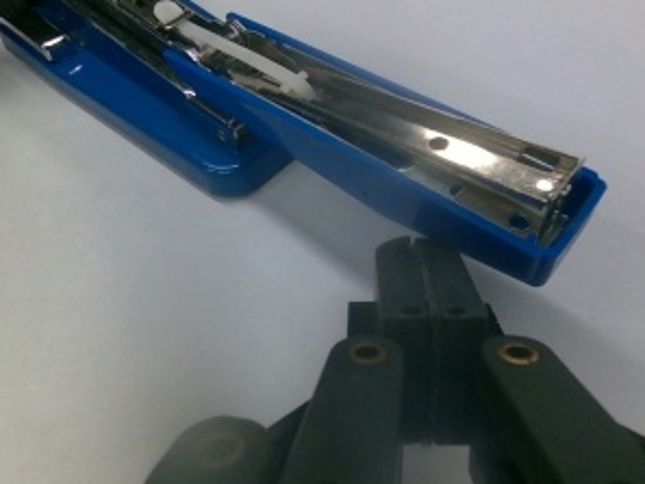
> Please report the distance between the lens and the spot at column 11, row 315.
Depth: 12.8 cm.
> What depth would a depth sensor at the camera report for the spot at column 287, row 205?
It's 14.0 cm away.
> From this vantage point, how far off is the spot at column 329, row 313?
Estimated at 12.0 cm.
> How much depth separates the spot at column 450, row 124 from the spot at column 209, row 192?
The spot at column 209, row 192 is farther by 5.0 cm.
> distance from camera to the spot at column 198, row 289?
It's roughly 12.7 cm from the lens.
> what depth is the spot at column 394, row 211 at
9.0 cm.
